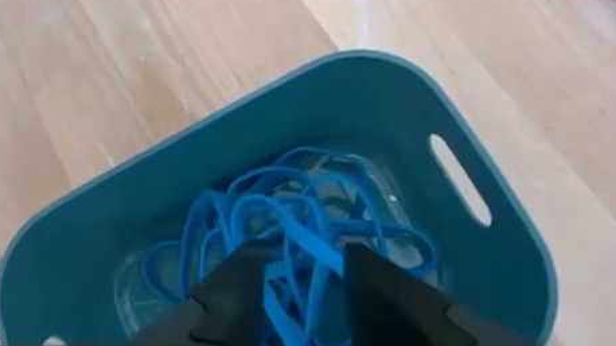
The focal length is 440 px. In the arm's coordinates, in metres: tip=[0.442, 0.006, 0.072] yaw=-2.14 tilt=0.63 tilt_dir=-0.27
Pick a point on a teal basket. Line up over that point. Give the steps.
Teal basket: pixel (359, 104)
Spot straight below the gripper: (323, 265)
Offset right in the image ≈ 0.016 m
Offset up in the image ≈ 0.055 m
Image right, in the arm's axes = (cos(yaw), sin(yaw)) = (cos(-2.14), sin(-2.14)) = (-0.539, -0.842)
Image up, in the arm's axes = (-sin(yaw), cos(yaw)) = (0.842, -0.539)
Move = offset right * image right + offset up * image up = 0.016 * (-0.539, -0.842) + 0.055 * (0.842, -0.539) = (0.038, -0.043) m
New position = tip + move = (0.442, 0.006) + (0.038, -0.043) = (0.480, -0.037) m
Distance to move = sqrt(0.038^2 + (-0.043)^2) = 0.057 m
Lined up to begin with (within 0.02 m)? 0.057 >= 0.02, so no
